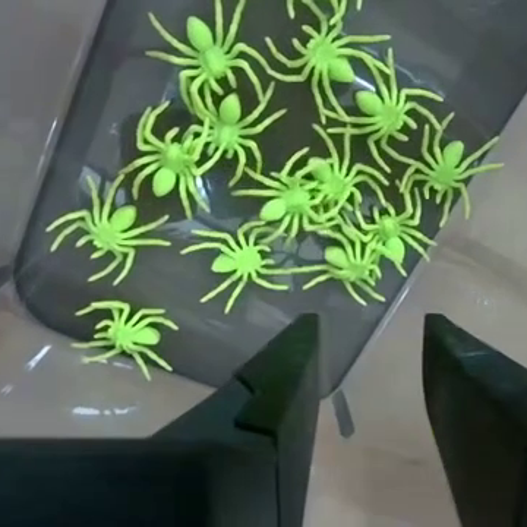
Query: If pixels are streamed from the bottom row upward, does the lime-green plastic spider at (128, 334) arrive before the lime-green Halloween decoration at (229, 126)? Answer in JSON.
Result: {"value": "yes"}
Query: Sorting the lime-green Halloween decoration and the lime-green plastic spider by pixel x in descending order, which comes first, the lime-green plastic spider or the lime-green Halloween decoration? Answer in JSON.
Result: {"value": "the lime-green Halloween decoration"}
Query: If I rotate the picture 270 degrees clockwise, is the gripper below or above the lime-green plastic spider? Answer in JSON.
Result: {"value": "above"}
